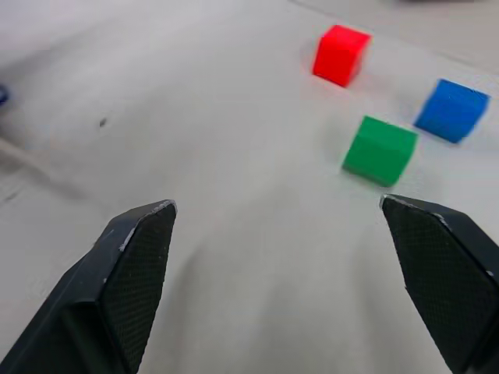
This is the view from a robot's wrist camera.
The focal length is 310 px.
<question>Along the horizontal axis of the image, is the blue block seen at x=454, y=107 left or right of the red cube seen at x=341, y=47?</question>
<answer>right</answer>
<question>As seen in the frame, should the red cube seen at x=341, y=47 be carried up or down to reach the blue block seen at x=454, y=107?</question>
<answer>down</answer>
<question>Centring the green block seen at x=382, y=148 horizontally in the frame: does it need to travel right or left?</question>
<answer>left</answer>
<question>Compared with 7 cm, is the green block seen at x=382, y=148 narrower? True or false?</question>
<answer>true</answer>
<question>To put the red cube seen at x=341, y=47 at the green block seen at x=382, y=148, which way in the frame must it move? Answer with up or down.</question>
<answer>down</answer>
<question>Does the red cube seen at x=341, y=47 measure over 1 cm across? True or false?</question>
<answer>true</answer>
